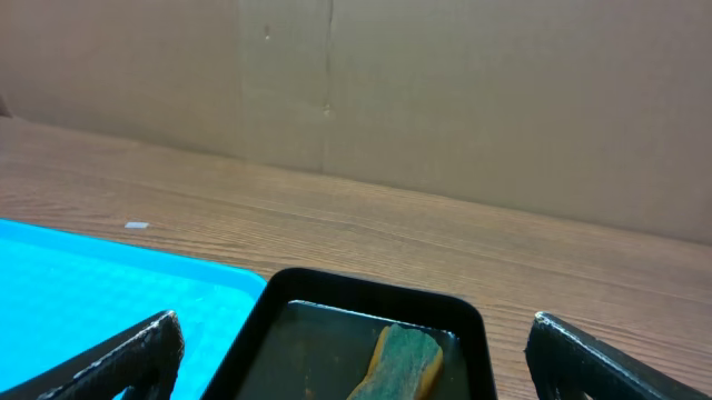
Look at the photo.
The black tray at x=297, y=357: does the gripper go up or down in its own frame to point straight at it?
down
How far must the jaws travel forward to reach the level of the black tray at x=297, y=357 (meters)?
0.143 m
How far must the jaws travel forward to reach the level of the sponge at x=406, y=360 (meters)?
0.124 m
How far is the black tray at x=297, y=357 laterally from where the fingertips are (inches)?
left by 1.8 in
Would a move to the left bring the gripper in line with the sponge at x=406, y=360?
no
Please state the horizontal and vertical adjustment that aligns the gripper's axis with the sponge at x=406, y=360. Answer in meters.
right by 0.040 m, down by 0.152 m
